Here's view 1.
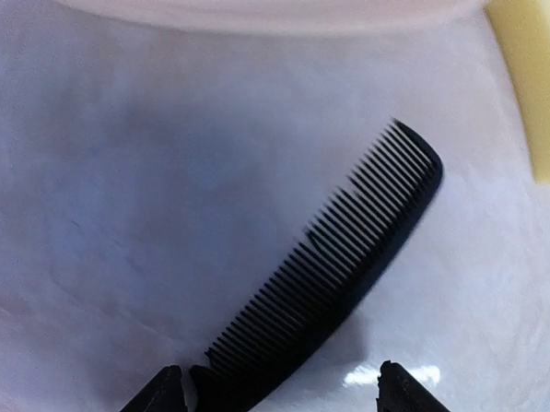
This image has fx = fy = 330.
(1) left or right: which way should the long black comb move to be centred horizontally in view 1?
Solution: left
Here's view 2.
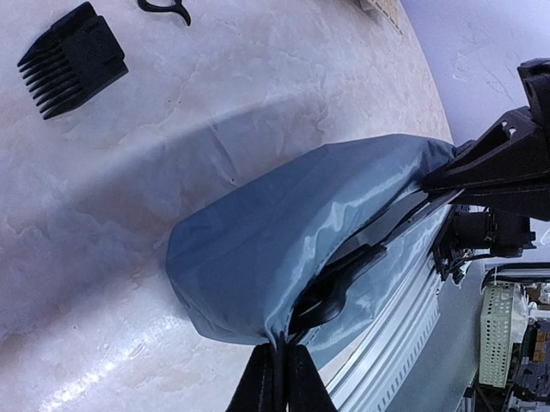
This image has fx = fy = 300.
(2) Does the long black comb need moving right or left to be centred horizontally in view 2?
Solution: right
